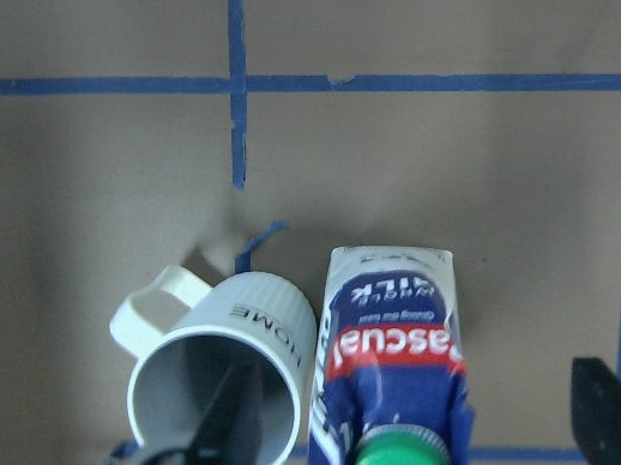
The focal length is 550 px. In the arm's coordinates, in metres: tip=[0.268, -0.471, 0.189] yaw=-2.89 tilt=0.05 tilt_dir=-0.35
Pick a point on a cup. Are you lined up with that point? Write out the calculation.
Cup: pixel (253, 320)
Spot straight below the gripper: (411, 346)
Offset right in the picture ≈ -0.077 m
Offset up in the picture ≈ -0.021 m, ignoring height (the point only appears above the landing spot because of the viewpoint)
Picture right, in the arm's axes = (cos(yaw), sin(yaw)) = (cos(-2.89), sin(-2.89)) = (-0.969, -0.249)
Picture up, in the arm's axes = (-sin(yaw), cos(yaw)) = (0.249, -0.969)
Move = offset right * picture right + offset up * picture up = -0.077 * (-0.969, -0.249) + (-0.021) * (0.249, -0.969) = (0.069, 0.040) m
Goal = tip + move = (0.268, -0.471) + (0.069, 0.040) = (0.337, -0.431) m
Distance to move = sqrt(0.069^2 + 0.040^2) = 0.080 m
Lined up (within 0.02 m)? 0.080 >= 0.02, so no
